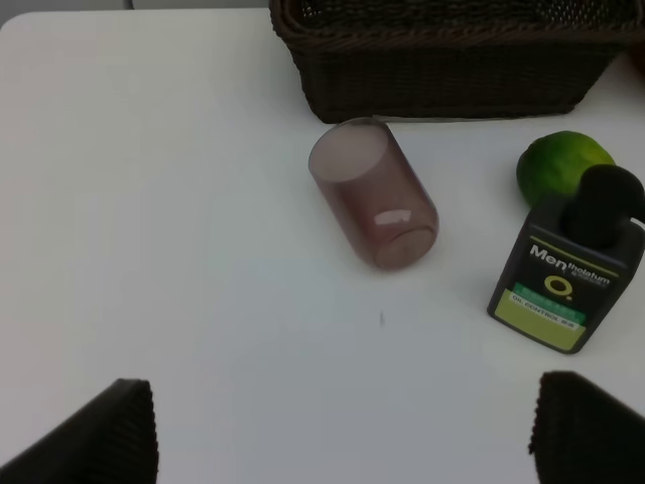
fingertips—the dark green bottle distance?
25.4 cm

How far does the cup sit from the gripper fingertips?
28.8 cm

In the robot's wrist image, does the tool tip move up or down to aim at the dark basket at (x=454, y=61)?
Up

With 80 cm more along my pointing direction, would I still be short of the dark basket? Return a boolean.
False

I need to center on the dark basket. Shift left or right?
Right

